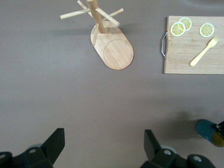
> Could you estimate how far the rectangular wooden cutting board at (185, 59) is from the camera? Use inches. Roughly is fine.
23in or so.
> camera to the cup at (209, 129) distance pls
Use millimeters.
The depth is 540mm.
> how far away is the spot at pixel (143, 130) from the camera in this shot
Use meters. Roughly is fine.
0.64m or so.
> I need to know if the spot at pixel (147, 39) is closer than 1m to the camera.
Yes
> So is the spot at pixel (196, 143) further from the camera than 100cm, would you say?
No
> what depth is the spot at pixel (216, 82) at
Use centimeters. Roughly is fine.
61cm, roughly.
